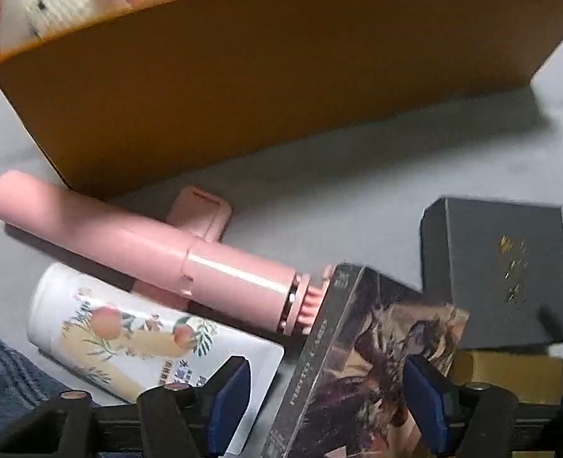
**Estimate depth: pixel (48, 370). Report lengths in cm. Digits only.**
21.9

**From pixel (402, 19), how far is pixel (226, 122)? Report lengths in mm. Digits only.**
97

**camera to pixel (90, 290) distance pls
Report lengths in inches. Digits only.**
8.1

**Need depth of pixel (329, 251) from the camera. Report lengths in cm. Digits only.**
23.9

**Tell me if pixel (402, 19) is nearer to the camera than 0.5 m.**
yep

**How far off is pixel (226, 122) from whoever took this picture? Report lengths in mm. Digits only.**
224

